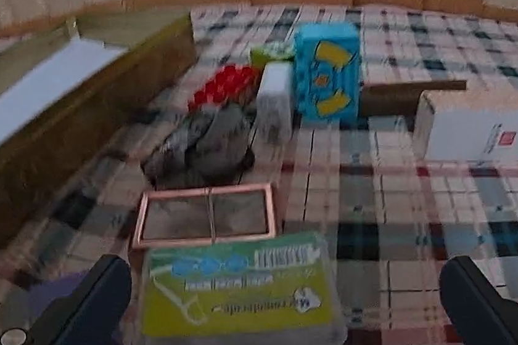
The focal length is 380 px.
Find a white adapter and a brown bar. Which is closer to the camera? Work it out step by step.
White adapter: at (275, 101), depth ≈ 23.6 cm
Brown bar: at (409, 93), depth ≈ 26.8 cm
Comparison: 23.6 < 26.8
Closer: white adapter
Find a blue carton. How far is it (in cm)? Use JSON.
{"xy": [327, 74], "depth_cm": 25.2}
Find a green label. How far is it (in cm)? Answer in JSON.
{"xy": [240, 302], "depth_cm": 12.9}
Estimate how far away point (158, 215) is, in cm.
17.8
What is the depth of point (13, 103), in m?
0.320
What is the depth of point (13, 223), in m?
0.188
